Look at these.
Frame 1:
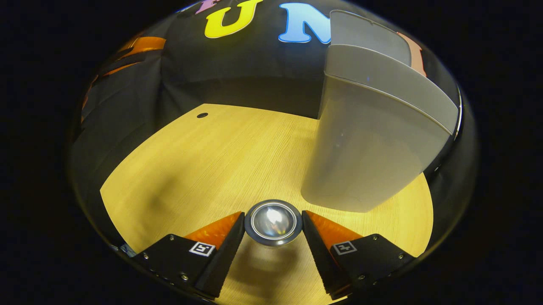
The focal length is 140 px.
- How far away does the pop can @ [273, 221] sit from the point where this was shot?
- I'd say 12.3 cm.
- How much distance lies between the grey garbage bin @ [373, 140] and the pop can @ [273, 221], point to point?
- It comes to 14.1 cm.
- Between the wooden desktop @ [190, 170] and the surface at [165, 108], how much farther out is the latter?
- That's about 24.0 cm.
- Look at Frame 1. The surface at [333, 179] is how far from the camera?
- Depth: 17.9 cm.
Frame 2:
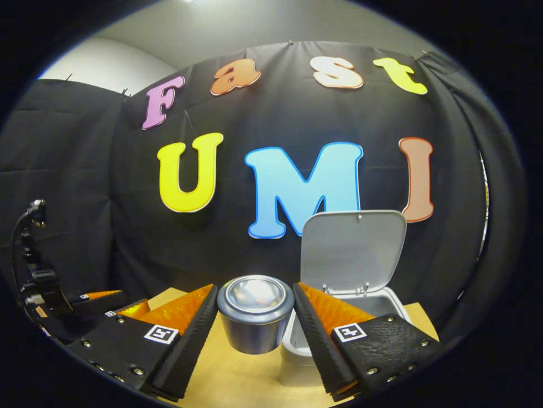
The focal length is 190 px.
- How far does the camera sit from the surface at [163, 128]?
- 59.9 cm from the camera.
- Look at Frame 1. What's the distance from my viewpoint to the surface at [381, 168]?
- It's roughly 13.0 cm from the lens.
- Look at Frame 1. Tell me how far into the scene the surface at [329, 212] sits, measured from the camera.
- Looks like 23.7 cm.
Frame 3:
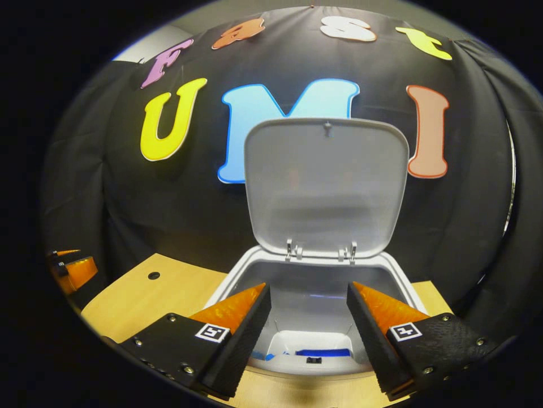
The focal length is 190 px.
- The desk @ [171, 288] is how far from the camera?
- It's roughly 48.6 cm from the lens.
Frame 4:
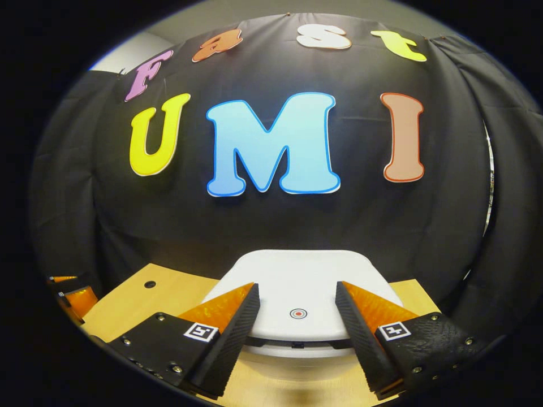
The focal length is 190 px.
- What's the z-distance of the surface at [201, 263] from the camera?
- About 57.8 cm from the camera.
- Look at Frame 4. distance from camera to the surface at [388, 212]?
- The camera is 41.7 cm from the surface at [388, 212].
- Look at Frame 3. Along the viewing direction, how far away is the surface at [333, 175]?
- Maybe 19.1 cm.
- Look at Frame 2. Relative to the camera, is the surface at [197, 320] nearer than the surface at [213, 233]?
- Yes.
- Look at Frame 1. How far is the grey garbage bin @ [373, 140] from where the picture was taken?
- Roughly 11.1 cm from the viewpoint.
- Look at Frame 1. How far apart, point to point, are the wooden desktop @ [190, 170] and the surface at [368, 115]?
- My estimate is 38.9 cm.
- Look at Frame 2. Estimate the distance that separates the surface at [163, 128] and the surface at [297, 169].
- I get 59.3 cm.
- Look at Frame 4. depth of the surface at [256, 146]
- Roughly 41.7 cm.
